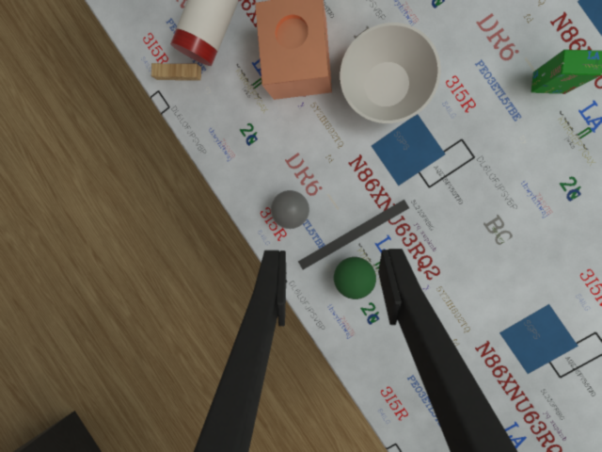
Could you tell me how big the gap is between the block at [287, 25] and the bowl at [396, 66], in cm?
1.0 centimetres
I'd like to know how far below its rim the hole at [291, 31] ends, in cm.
0.7 centimetres
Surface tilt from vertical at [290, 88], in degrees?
0°
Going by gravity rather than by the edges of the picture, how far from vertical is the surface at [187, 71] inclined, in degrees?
89°
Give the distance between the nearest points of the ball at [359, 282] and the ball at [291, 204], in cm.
5.4 centimetres
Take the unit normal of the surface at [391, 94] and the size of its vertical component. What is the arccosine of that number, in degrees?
0°
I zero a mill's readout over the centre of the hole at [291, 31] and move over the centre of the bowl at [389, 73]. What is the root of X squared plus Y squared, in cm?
9.7 centimetres
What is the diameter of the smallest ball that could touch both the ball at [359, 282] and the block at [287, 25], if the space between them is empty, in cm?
17.0 centimetres
